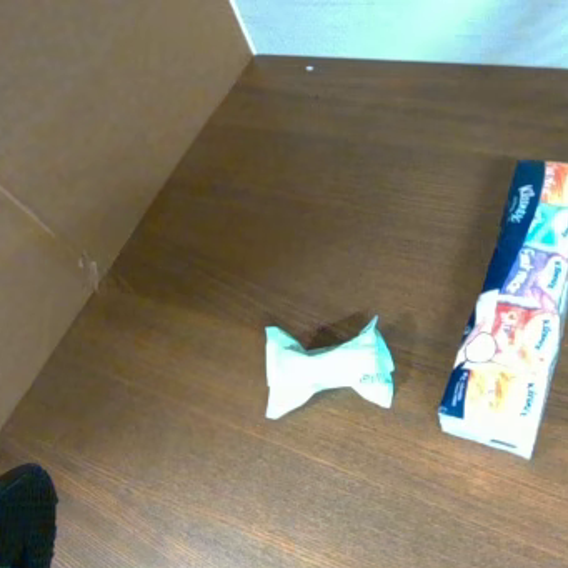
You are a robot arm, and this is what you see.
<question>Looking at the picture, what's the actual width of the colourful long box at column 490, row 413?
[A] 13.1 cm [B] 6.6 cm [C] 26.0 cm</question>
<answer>B</answer>
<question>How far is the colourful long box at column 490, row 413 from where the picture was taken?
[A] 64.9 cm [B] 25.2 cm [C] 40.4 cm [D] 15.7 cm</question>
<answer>C</answer>
